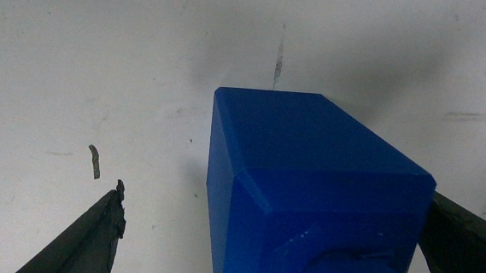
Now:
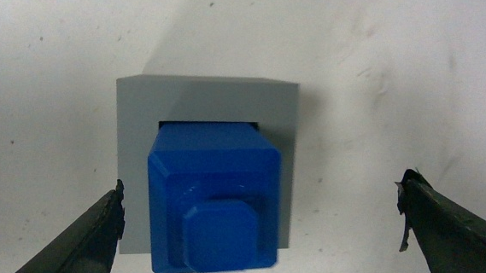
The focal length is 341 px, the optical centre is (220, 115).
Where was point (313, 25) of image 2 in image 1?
out of view
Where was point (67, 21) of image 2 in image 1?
out of view
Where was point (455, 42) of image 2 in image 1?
out of view
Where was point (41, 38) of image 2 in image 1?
out of view
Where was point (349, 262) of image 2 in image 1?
out of view
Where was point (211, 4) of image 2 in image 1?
out of view
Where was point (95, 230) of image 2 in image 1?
on the gripper
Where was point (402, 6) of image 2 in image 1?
out of view
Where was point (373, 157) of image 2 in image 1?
out of view
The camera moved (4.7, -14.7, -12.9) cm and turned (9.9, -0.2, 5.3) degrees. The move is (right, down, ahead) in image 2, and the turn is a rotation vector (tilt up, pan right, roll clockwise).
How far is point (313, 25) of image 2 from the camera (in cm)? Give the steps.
Same point in image 1: out of view, so can't triangulate
Depth by eye: about 24.1 cm
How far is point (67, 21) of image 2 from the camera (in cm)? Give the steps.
Same point in image 1: out of view, so can't triangulate
Depth by eye: about 22.0 cm
